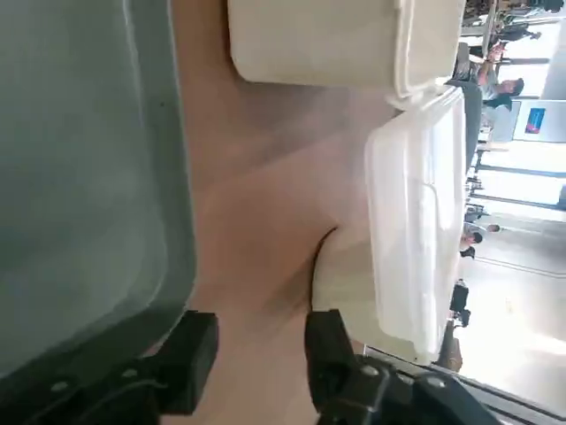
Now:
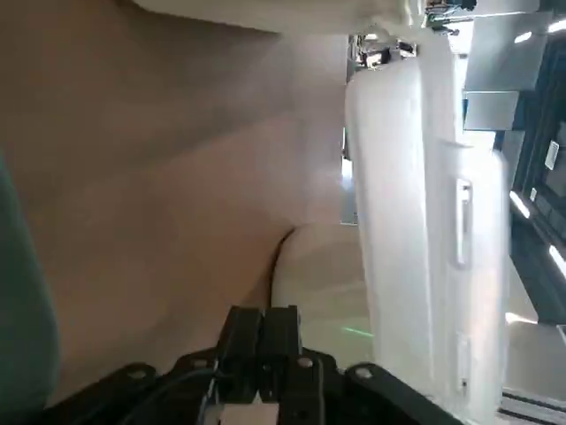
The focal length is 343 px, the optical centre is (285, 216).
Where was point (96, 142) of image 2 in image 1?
[219, 160]
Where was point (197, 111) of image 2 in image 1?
[275, 137]
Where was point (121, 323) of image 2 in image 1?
[218, 272]
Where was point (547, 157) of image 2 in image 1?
out of view
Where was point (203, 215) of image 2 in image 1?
[271, 209]
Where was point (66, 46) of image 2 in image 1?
[212, 107]
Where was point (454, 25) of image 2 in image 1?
[535, 27]
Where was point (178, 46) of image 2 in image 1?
[268, 95]
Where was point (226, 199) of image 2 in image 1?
[287, 199]
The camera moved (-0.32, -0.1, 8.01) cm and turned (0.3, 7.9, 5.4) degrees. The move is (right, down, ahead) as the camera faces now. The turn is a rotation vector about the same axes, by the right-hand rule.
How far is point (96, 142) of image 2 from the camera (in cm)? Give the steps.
In image 1: (219, 160)
Lens distortion: small
Without the rotation = (219, 160) rotated by (-0.3, -7.9, -5.4) degrees = (163, 169)
Disparity in x = 163 - 96 = 67 px
Pixels from centre = 163 - 285 = -122 px
Depth = (focal length * move right - pixels from centre * move ahead) / disparity = (343 * (-0.32) - (-122) * 8.01) / 67 = (-109.76 - (-977.22)) / 67 = 867.46 / 67 = 12.9 cm
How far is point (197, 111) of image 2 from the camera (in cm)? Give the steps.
In image 1: (275, 137)
Lens distortion: small
Without the rotation = (275, 137) rotated by (-0.3, -7.9, -5.4) degrees = (220, 141)
Disparity in y = 141 - 111 = 30 px
Pixels from centre = 141 - 216 = -75 px
Depth = (focal length * move down - pixels from centre * move ahead) / disparity = (343 * (-0.1) - (-75) * 8.01) / 30 = (-34.3 - (-600.75)) / 30 = 566.45 / 30 = 18.9 cm
